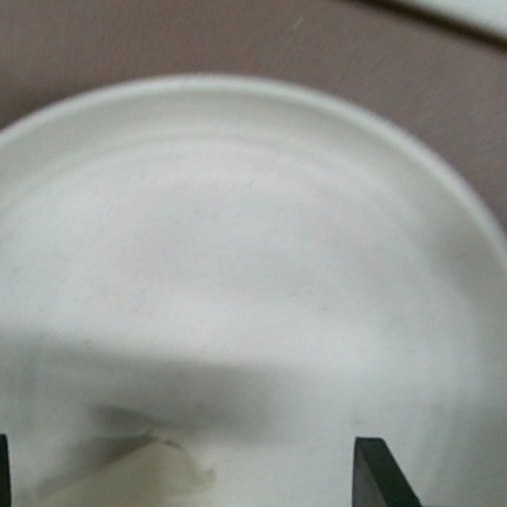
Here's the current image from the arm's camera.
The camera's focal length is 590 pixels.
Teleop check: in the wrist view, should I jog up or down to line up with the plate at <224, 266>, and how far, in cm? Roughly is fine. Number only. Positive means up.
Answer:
+6
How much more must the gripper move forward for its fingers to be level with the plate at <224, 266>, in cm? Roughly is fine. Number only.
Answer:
2
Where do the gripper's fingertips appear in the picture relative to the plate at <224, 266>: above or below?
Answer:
below
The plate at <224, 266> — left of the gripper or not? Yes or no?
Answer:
no
